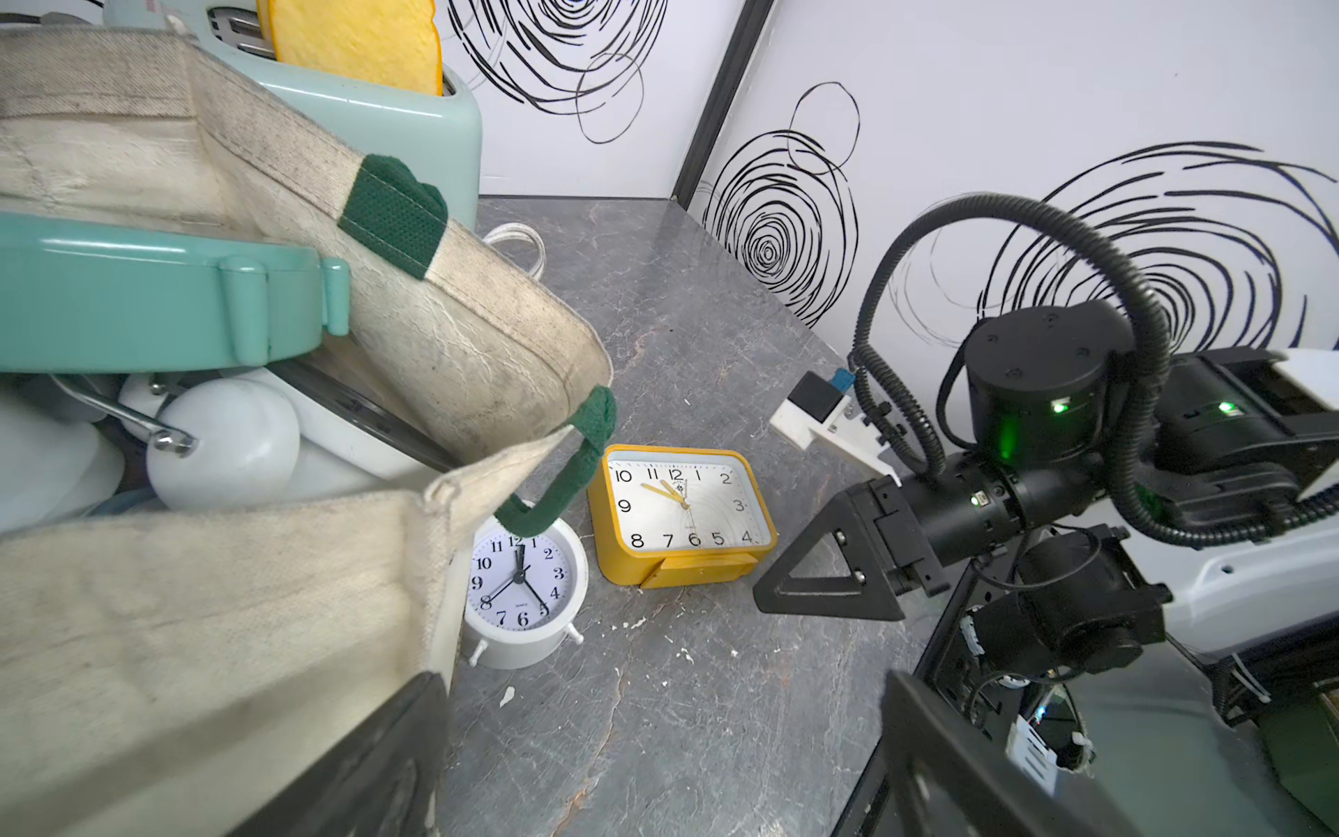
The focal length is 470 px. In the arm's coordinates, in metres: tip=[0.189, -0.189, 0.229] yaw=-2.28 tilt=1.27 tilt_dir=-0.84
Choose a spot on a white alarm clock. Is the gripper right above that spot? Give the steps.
White alarm clock: pixel (527, 573)
Going straight down, the gripper lands at: (499, 825)
Error right in the picture ≈ -0.014 m (measured in the arm's xy plane; from this camera angle, the point appears right of the landing spot)
Error up in the picture ≈ 0.117 m
Picture right, in the arm's axes = (cos(yaw), sin(yaw)) = (cos(-2.28), sin(-2.28)) = (-0.651, -0.759)
Picture up, in the arm's axes = (-sin(yaw), cos(yaw)) = (0.759, -0.651)
Move = error right × picture right + error up × picture up = -0.014 × (-0.651, -0.759) + 0.117 × (0.759, -0.651) = (0.098, -0.066) m
Goal = tip + move = (0.189, -0.189) + (0.098, -0.066) = (0.287, -0.255) m
Length of the move = √(0.098² + (-0.066)²) = 0.118 m
Lined up (within 0.02 m)? 0.118 ≥ 0.02, so no
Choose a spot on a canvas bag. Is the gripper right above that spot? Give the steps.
Canvas bag: pixel (206, 643)
Going straight down, the gripper lands at: (499, 825)
Error right in the picture ≈ -0.089 m
Error up in the picture ≈ 0.008 m
Picture right, in the arm's axes = (cos(yaw), sin(yaw)) = (cos(-2.28), sin(-2.28)) = (-0.651, -0.759)
Picture up, in the arm's axes = (-sin(yaw), cos(yaw)) = (0.759, -0.651)
Move = error right × picture right + error up × picture up = -0.089 × (-0.651, -0.759) + 0.008 × (0.759, -0.651) = (0.064, 0.062) m
Goal = tip + move = (0.189, -0.189) + (0.064, 0.062) = (0.253, -0.127) m
Length of the move = √(0.064² + 0.062²) = 0.089 m
Lined up (within 0.02 m)? 0.089 ≥ 0.02, so no
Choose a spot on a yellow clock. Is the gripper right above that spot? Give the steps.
Yellow clock: pixel (681, 518)
Going straight down, the gripper lands at: (499, 825)
Error right in the picture ≈ 0.097 m
Error up in the picture ≈ 0.186 m
Picture right, in the arm's axes = (cos(yaw), sin(yaw)) = (cos(-2.28), sin(-2.28)) = (-0.651, -0.759)
Picture up, in the arm's axes = (-sin(yaw), cos(yaw)) = (0.759, -0.651)
Move = error right × picture right + error up × picture up = 0.097 × (-0.651, -0.759) + 0.186 × (0.759, -0.651) = (0.078, -0.195) m
Goal = tip + move = (0.189, -0.189) + (0.078, -0.195) = (0.267, -0.384) m
Length of the move = √(0.078² + (-0.195)²) = 0.210 m
Lined up (within 0.02 m)? 0.210 ≥ 0.02, so no
